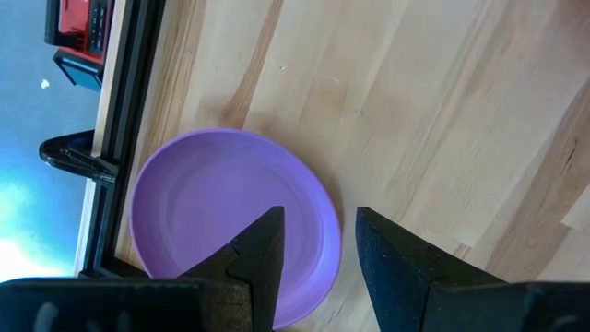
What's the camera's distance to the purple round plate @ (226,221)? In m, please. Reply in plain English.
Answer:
The purple round plate @ (226,221) appears at a camera distance of 0.289 m.
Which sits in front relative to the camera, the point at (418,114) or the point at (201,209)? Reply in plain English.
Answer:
From the camera's viewpoint, the closer of the point at (418,114) and the point at (201,209) is the point at (418,114).
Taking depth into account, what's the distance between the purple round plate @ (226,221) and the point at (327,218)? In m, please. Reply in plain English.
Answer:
The straight-line distance between the purple round plate @ (226,221) and the point at (327,218) is 0.101 m.
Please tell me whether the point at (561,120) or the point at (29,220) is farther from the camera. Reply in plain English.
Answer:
Checking the point at (561,120) against the point at (29,220), the farther from the camera turns out to be the point at (29,220).
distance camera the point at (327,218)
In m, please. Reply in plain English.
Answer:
Relative to the camera, the point at (327,218) sits at a depth of 0.255 m.
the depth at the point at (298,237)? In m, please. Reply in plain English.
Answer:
The point at (298,237) has a depth from the camera of 0.277 m.
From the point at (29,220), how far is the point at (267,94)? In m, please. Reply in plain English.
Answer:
The straight-line distance between the point at (29,220) and the point at (267,94) is 1.736 m.
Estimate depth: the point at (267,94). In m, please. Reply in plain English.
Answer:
The distance from the camera to the point at (267,94) comes out to 0.251 m.
